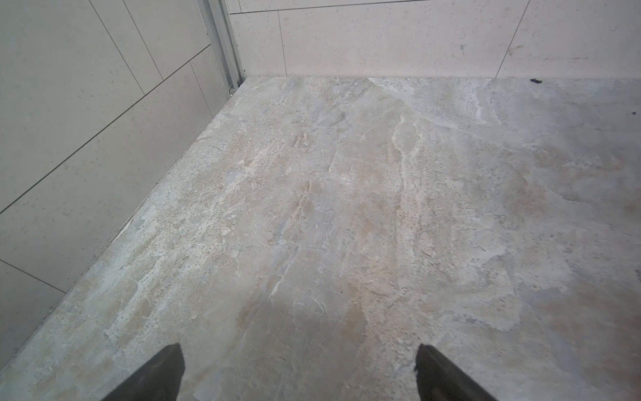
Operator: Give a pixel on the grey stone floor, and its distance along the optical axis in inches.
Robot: (338, 211), 8.1 in
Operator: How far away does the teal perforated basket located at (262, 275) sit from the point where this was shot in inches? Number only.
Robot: Not in view
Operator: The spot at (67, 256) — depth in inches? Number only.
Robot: 7.9
